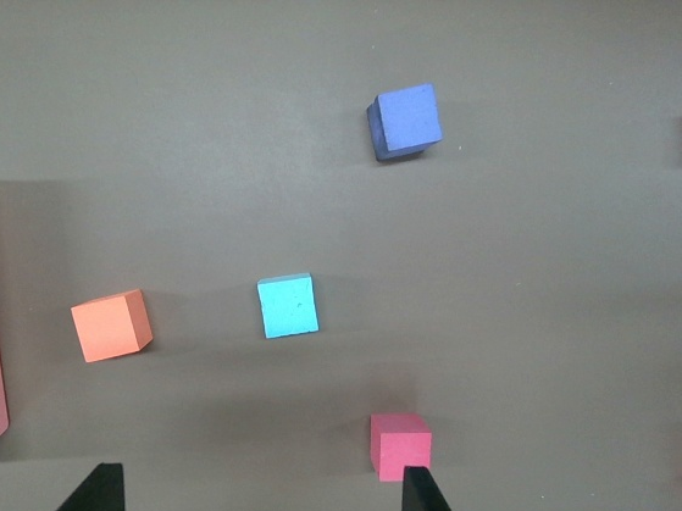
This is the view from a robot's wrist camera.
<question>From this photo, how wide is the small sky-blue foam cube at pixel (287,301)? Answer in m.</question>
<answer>0.06</answer>
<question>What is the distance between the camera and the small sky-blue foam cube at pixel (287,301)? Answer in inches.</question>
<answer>20</answer>
